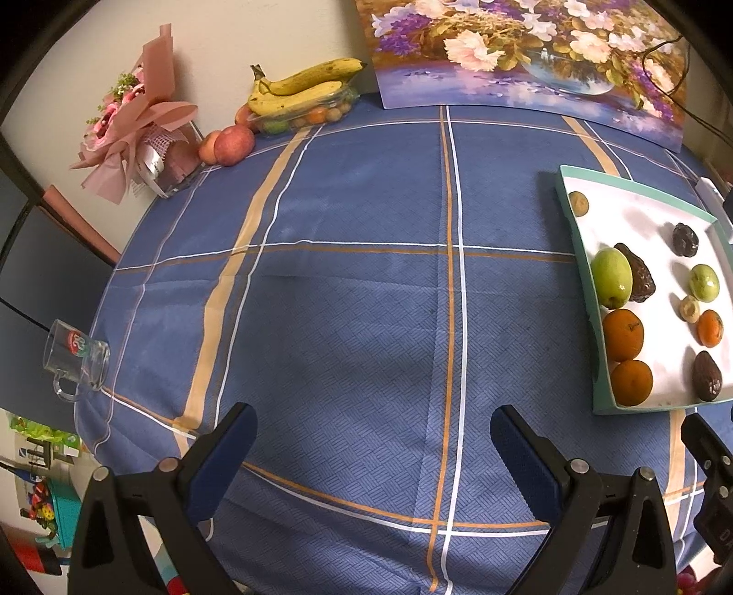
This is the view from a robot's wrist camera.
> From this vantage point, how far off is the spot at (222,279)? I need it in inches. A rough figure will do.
around 11 in
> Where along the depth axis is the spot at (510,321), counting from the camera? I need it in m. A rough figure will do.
around 0.19 m
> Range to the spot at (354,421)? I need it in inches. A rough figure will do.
around 7 in
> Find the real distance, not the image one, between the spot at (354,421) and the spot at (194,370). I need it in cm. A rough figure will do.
around 17 cm
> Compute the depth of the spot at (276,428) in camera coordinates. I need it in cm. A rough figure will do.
around 20 cm
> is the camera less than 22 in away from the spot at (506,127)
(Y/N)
Y
